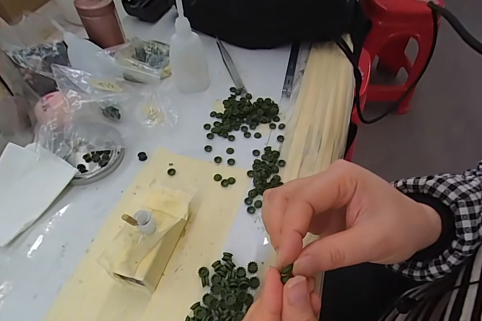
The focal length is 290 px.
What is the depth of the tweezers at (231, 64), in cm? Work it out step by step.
Edge pixels: (216, 37), (243, 95)
Real size parallel to the image plane ~ 8.7 cm
Size in the image = sqrt((243 - 216)**2 + (95 - 37)**2) = 64 px
Distance from the camera = focal length * real size / size in the image = 290 * 8.7 / 64 = 39.4 cm
